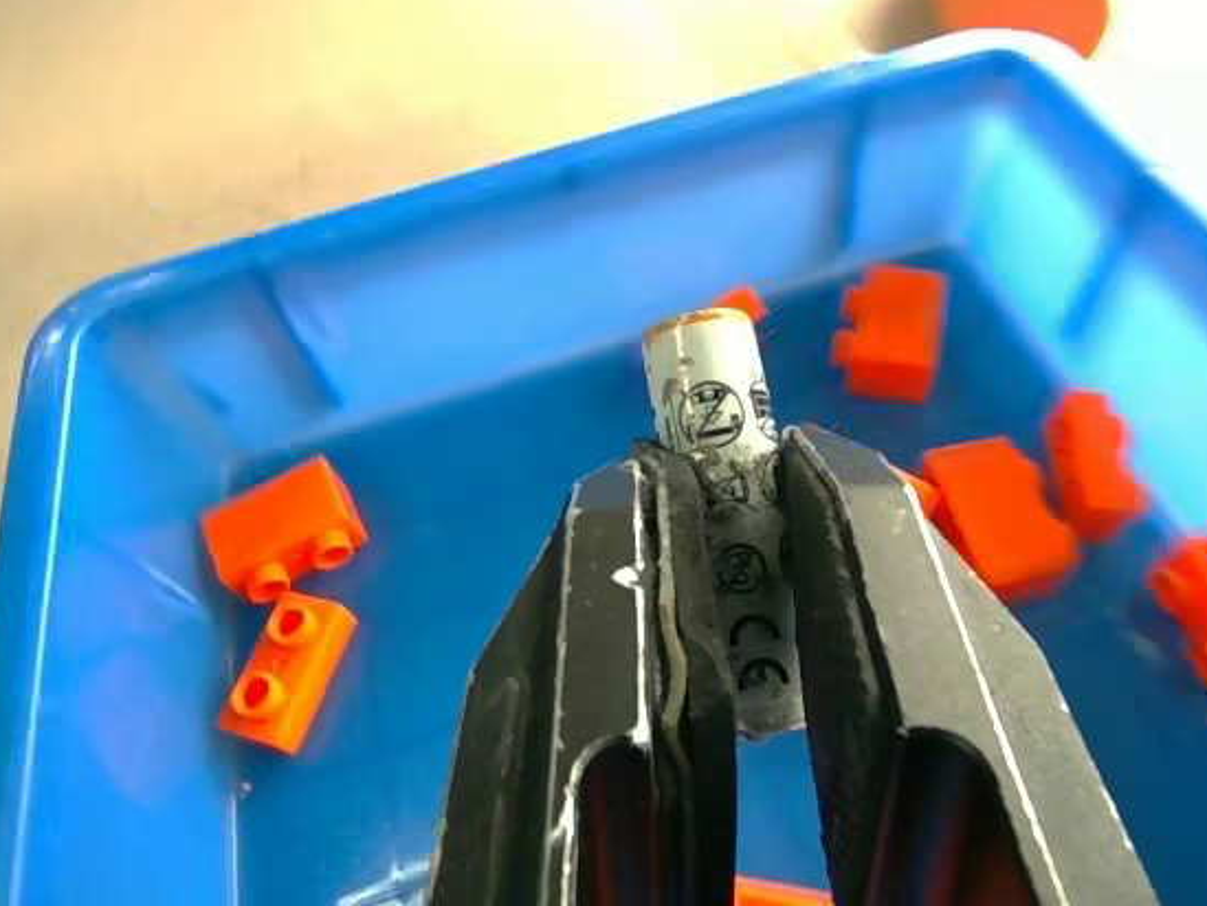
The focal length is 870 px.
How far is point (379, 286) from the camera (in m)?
0.198
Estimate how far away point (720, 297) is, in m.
0.226
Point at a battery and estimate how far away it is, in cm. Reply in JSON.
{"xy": [722, 458], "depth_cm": 9.8}
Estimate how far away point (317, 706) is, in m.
0.182
